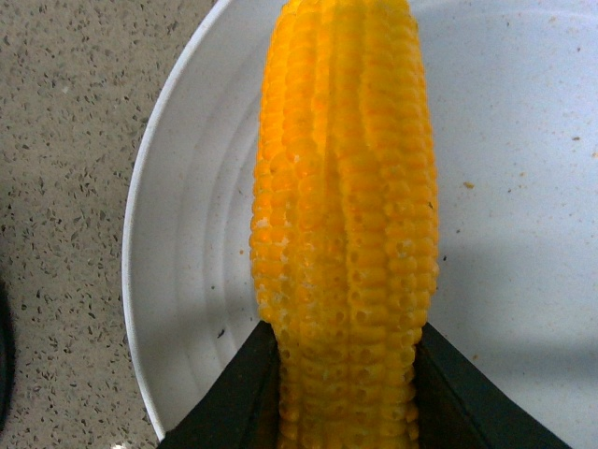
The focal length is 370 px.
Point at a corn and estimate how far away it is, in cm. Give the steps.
Position in the image: (343, 240)
Endpoints: (251, 224), (436, 224)
Span in pixels = 436 − 251 = 185 px
True span ≈ 4.1 cm
Distance from the camera = focal length × true span ÷ span in pixels = 370 × 4.1 ÷ 185 = 8.2 cm
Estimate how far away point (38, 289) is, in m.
0.144
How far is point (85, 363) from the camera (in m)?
0.142
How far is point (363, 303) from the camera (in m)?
0.074
